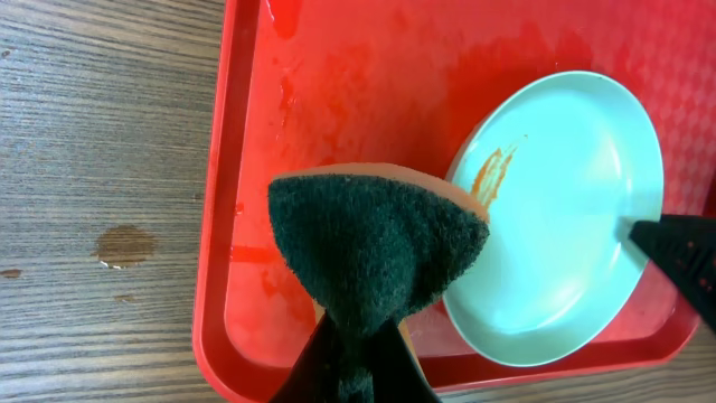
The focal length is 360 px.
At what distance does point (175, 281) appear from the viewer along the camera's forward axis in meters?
0.169

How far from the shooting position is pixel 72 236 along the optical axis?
0.152 metres

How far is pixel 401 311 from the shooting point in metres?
0.084

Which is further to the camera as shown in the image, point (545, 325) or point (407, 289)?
point (545, 325)

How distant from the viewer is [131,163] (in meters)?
0.155

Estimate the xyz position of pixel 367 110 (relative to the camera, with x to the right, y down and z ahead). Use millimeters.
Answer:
(4, -47, 186)

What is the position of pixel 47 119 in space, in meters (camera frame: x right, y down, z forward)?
(-0.123, -0.033, 0.142)

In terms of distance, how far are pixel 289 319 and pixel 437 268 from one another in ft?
0.420

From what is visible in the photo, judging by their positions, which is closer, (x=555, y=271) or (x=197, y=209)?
(x=197, y=209)

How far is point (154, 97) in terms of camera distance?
154 mm

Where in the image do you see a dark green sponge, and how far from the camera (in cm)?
(375, 240), 8.2 cm

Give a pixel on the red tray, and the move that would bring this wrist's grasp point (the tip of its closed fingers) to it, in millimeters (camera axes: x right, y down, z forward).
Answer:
(337, 90), offset (-10, -89, 84)

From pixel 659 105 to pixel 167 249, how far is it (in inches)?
13.25

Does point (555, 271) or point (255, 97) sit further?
point (555, 271)

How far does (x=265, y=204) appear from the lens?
176 millimetres

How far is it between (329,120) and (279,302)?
97mm

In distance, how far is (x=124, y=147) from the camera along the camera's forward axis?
153mm

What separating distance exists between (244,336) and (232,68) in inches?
5.06

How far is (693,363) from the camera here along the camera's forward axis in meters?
0.348
